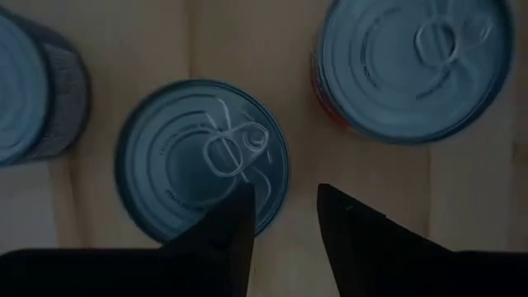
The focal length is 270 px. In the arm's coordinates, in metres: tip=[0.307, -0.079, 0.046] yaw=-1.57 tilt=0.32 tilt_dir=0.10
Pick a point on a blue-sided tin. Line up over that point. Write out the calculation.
Blue-sided tin: pixel (202, 141)
Spot straight below the gripper: (288, 190)
Gap right in the image ~ -0.039 m
Gap up in the image ~ 0.023 m
Image right, in the arm's axes = (cos(yaw), sin(yaw)) = (cos(-1.57), sin(-1.57)) = (0.001, -1.000)
Image up, in the arm's axes = (-sin(yaw), cos(yaw)) = (1.000, 0.001)
Move = gap right * image right + gap up * image up = -0.039 * (0.001, -1.000) + 0.023 * (1.000, 0.001) = (0.023, 0.039) m
Target = tip + move = (0.307, -0.079) + (0.023, 0.039) = (0.330, -0.040) m
Length of the move = sqrt(0.023**2 + 0.039**2) = 0.045 m
Lined up before moving (within 0.02 m)? 0.045 >= 0.02, so no
